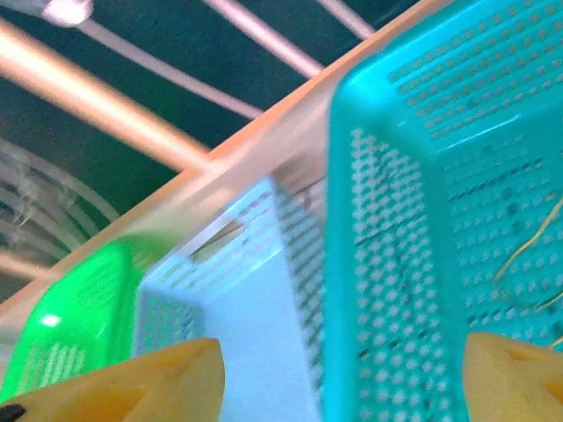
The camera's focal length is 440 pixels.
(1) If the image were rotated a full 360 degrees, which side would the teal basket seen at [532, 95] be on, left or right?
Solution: right
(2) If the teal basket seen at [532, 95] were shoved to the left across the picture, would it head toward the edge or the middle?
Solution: the middle
